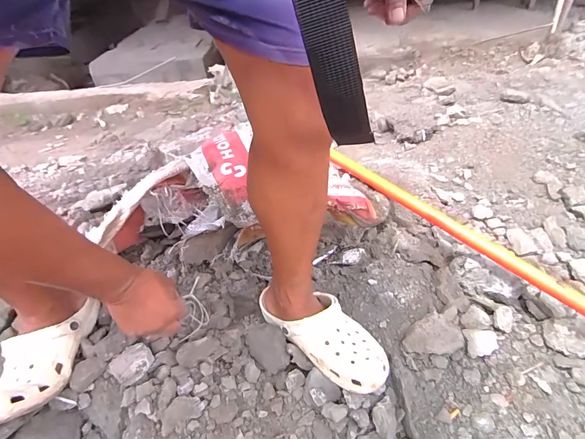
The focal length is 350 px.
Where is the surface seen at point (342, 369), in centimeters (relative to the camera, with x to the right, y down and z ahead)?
(8.6, 25.7, 59.9)

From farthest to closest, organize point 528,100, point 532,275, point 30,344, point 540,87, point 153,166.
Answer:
point 540,87, point 528,100, point 153,166, point 532,275, point 30,344

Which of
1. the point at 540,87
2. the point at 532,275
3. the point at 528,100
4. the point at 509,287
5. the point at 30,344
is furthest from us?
the point at 540,87

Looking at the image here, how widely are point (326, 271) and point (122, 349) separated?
0.476 m

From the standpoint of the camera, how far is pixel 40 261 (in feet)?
1.149

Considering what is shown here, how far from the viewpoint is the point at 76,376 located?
605 mm

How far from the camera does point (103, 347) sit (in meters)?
0.641

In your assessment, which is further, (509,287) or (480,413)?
(509,287)

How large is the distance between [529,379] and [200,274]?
71.5cm

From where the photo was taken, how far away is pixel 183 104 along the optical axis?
2.510 m

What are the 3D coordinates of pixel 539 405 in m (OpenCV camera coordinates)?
(0.462, 0.347, 0.653)

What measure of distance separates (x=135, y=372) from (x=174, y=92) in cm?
237.8

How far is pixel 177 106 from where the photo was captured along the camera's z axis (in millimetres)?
2473

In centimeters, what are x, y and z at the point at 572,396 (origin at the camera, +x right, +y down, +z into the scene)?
(53.0, 33.6, 66.2)

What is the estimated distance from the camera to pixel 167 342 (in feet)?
2.181

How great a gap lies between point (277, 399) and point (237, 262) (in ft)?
1.139

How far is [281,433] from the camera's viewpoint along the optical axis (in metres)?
0.600

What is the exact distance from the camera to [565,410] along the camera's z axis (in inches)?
25.39

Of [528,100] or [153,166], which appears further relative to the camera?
[528,100]

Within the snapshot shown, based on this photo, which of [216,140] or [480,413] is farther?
[216,140]

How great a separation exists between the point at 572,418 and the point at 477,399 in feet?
0.525

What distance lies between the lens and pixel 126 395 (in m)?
0.621

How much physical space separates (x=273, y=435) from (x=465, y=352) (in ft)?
1.365
